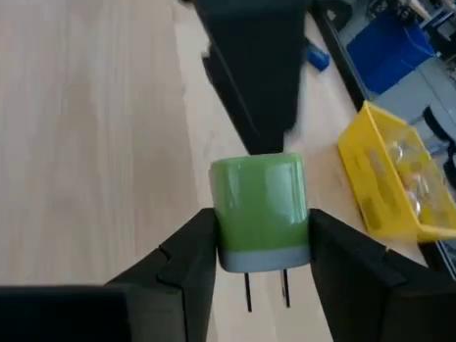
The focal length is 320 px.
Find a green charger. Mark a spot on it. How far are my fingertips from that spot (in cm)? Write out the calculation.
Where the fingertips would meet: at (262, 219), depth: about 10.9 cm
Green charger: at (257, 210), depth: about 9.7 cm
Ahead = object depth - fingertip depth = 9.7 - 10.9 = -1.2 cm
Right of the fingertips: about -0.3 cm
Down from the fingertips: about -0.5 cm
Total distance = sqrt(ahead^2 + right^2 + down^2) = sqrt((-1.2)^2 + (-0.3)^2 + (-0.5)^2) = 1.3 cm
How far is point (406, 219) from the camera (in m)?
0.298
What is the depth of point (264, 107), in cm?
9.4
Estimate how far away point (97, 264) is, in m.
0.172
